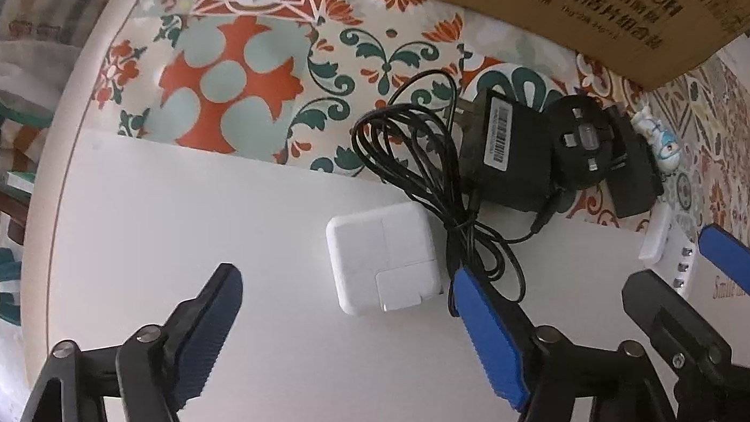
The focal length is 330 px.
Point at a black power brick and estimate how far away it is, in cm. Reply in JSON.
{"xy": [507, 155], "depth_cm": 13.8}
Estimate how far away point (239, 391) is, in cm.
14.3
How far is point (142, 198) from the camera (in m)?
0.162
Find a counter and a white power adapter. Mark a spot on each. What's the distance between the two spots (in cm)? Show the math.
Counter: pixel (255, 353), depth ≈ 14.8 cm
White power adapter: pixel (384, 258), depth ≈ 13.2 cm
Offset across the image ≈ 8.4 cm
Depth offset = 14.8 - 13.2 = 1.6 cm
Straight-line distance = √(offset across the image² + depth offset²) = √(8.4² + 1.6²) = 8.6 cm
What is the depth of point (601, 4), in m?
0.133
